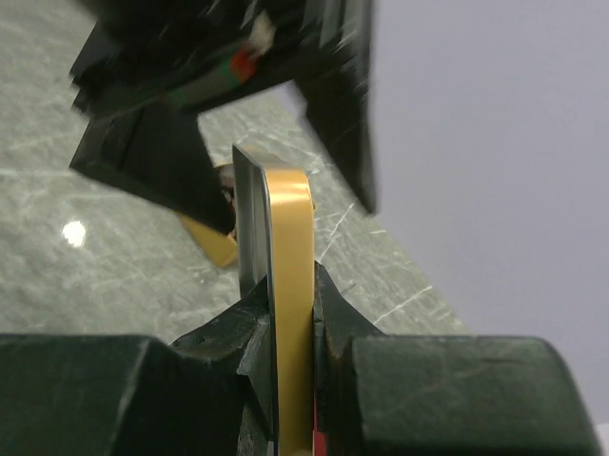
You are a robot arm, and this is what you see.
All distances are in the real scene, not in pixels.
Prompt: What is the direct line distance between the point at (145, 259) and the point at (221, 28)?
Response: 0.35 metres

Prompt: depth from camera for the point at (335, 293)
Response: 0.11 metres

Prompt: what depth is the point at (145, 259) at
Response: 0.40 metres

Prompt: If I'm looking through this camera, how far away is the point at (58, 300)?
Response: 0.33 metres

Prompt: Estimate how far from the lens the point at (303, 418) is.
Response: 0.11 metres

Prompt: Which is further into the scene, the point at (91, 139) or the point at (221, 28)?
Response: the point at (91, 139)

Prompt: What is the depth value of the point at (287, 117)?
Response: 0.80 metres

